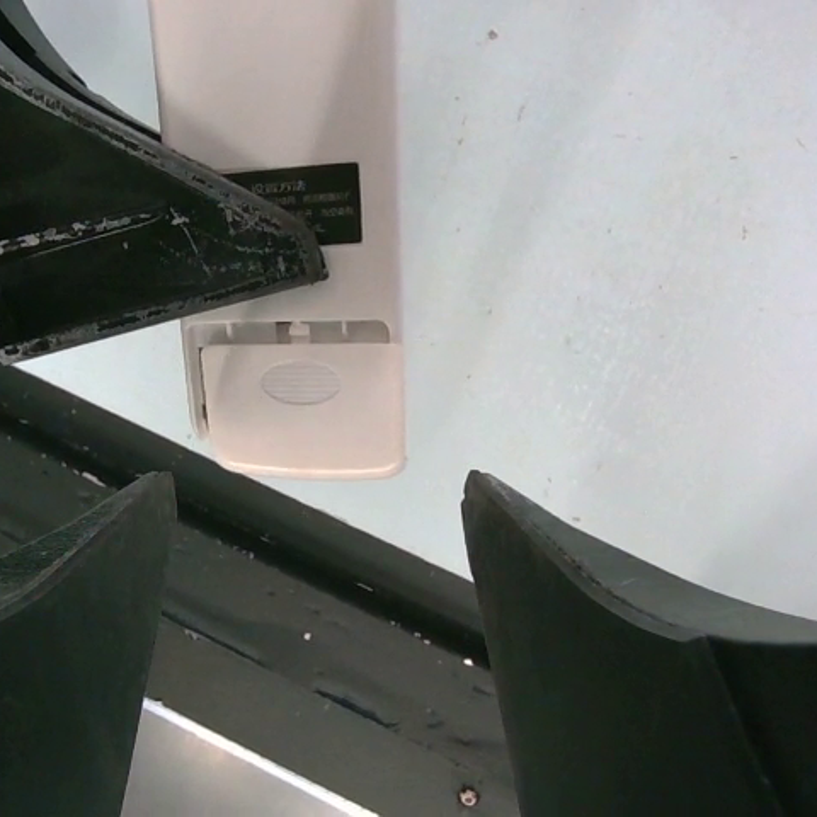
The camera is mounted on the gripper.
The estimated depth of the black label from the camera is 15 cm.
